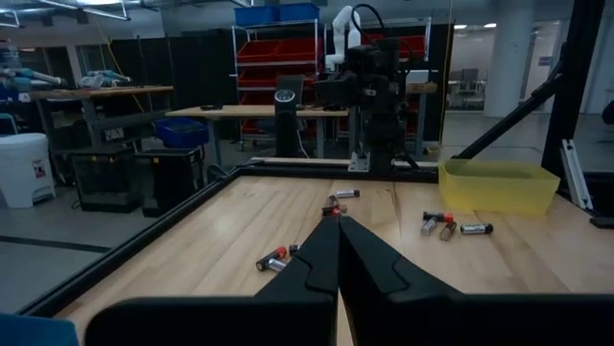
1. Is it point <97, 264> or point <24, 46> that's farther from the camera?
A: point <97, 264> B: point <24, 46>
B
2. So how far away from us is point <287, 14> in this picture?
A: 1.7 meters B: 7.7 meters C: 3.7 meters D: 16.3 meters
C
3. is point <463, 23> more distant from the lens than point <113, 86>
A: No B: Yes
B
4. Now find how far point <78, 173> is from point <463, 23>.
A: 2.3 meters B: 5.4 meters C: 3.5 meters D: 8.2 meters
B
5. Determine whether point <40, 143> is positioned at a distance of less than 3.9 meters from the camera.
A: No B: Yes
B
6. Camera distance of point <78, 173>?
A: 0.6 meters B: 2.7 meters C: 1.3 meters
B
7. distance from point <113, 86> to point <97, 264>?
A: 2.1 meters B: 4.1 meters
B
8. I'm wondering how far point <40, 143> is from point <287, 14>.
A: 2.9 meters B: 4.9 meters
A
